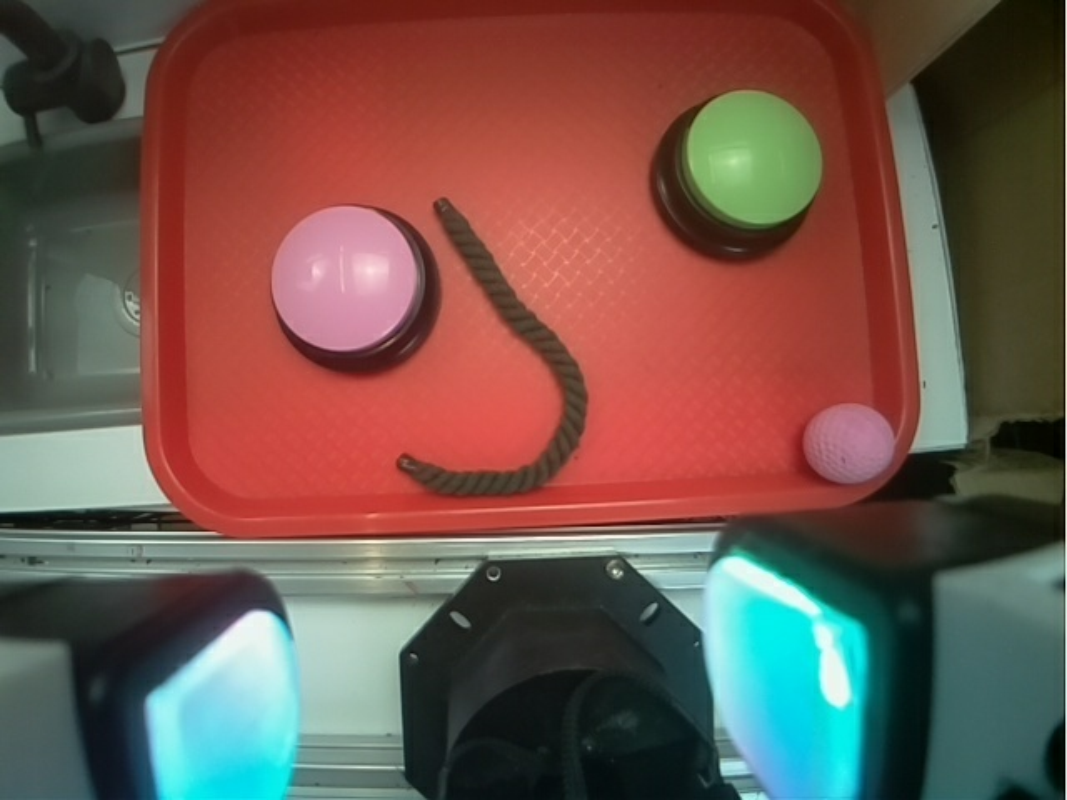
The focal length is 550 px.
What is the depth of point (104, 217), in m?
0.30
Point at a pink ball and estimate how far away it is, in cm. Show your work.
Position in the image: (851, 440)
Edges: (804, 444), (894, 444)
Apparent span = 894 - 804 = 90 px
True span ≈ 4.2 cm
Distance from the camera = focal length · true span / apparent span = 550 · 4.2 / 90 = 25.7 cm
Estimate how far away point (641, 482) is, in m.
0.29
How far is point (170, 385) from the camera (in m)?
0.29
